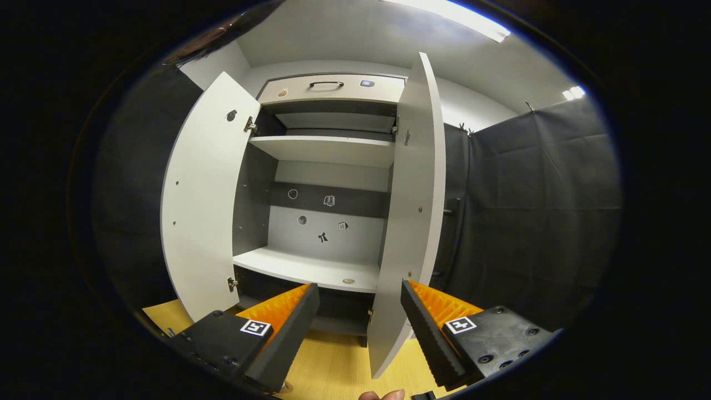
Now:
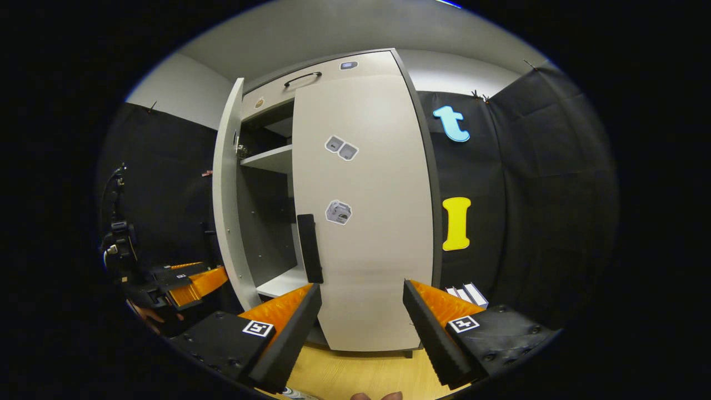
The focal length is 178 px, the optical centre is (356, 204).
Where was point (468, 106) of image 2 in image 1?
[451, 137]
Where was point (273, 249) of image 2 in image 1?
[252, 224]
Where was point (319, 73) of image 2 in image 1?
[341, 83]
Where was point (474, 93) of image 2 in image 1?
[461, 126]
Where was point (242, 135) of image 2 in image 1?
[258, 117]
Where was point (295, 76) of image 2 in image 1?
[320, 80]
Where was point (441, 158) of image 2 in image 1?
hidden
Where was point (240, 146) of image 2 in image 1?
[254, 126]
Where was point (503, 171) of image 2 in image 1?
[466, 197]
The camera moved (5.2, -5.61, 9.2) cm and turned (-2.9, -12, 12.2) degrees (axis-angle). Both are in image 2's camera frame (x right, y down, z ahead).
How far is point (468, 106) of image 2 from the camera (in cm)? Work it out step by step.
Match in image 1: (451, 137)
Lens distortion: too large to triangulate
Depth by eye ≈ 78.9 cm
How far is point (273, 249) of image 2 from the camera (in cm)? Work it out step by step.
Match in image 1: (252, 224)
Lens distortion: too large to triangulate
Depth by eye ≈ 56.1 cm
